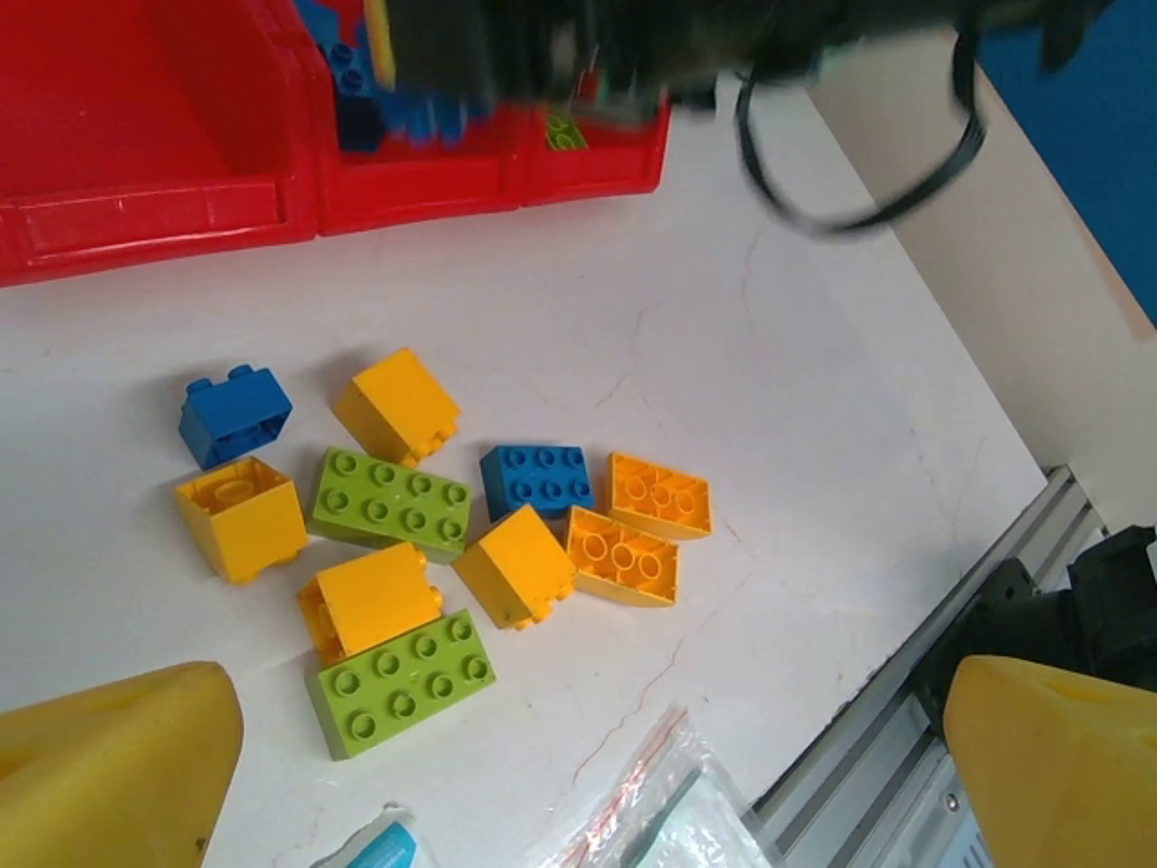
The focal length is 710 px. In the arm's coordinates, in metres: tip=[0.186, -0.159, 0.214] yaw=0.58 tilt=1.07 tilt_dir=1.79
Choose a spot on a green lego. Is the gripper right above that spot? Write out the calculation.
Green lego: pixel (400, 682)
Going straight down, the gripper lands at: (272, 784)
Offset right in the picture ≈ 0.034 m
Offset up in the picture ≈ 0.034 m
Picture right, in the arm's axes = (cos(yaw), sin(yaw)) = (cos(0.58), sin(0.58)) = (0.836, 0.548)
Picture up, in the arm's axes = (-sin(yaw), cos(yaw)) = (-0.548, 0.836)
Move = offset right × picture right + offset up × picture up = 0.034 × (0.836, 0.548) + 0.034 × (-0.548, 0.836) = (0.010, 0.047) m
Target = tip + move = (0.186, -0.159) + (0.010, 0.047) = (0.196, -0.112) m
Distance to move = √(0.010² + 0.047²) = 0.048 m
Lined up (within 0.02 m)? 0.048 ≥ 0.02, so no
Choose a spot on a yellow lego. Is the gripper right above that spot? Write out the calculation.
Yellow lego: pixel (239, 510)
Going straight down, the gripper lands at: (272, 784)
Offset right in the picture ≈ -0.034 m
Offset up in the picture ≈ 0.083 m
Picture right, in the arm's axes = (cos(yaw), sin(yaw)) = (cos(0.58), sin(0.58)) = (0.836, 0.548)
Picture up, in the arm's axes = (-sin(yaw), cos(yaw)) = (-0.548, 0.836)
Move = offset right × picture right + offset up × picture up = -0.034 × (0.836, 0.548) + 0.083 × (-0.548, 0.836) = (-0.074, 0.051) m
Target = tip + move = (0.186, -0.159) + (-0.074, 0.051) = (0.112, -0.108) m
Distance to move = √((-0.074)² + 0.051²) = 0.090 m
Lined up (within 0.02 m)? 0.090 ≥ 0.02, so no
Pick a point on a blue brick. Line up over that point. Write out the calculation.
Blue brick: pixel (230, 416)
Going straight down, the gripper lands at: (272, 784)
Offset right in the picture ≈ -0.044 m
Offset up in the picture ≈ 0.116 m
Picture right, in the arm's axes = (cos(yaw), sin(yaw)) = (cos(0.58), sin(0.58)) = (0.836, 0.548)
Picture up, in the arm's axes = (-sin(yaw), cos(yaw)) = (-0.548, 0.836)
Move = offset right × picture right + offset up × picture up = -0.044 × (0.836, 0.548) + 0.116 × (-0.548, 0.836) = (-0.100, 0.073) m
Target = tip + move = (0.186, -0.159) + (-0.100, 0.073) = (0.086, -0.086) m
Distance to move = √((-0.100)² + 0.073²) = 0.124 m
Lined up to begin with (within 0.02 m)? 0.124 ≥ 0.02, so no
